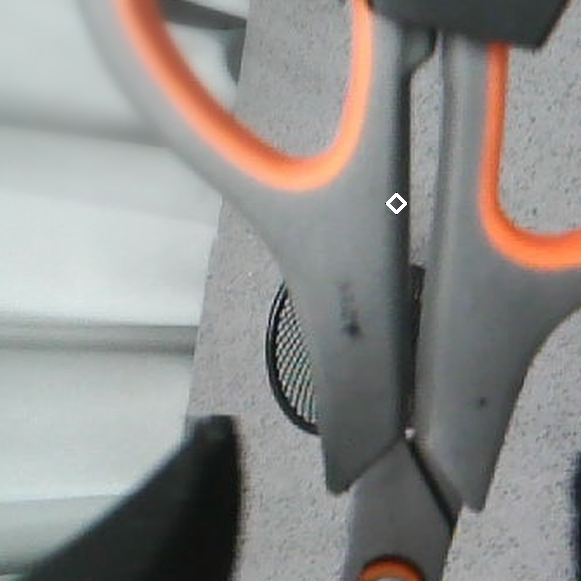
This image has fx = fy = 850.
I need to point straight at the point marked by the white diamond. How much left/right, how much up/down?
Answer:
0.001 m to the left and 0.042 m up
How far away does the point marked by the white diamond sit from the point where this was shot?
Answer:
0.094 m
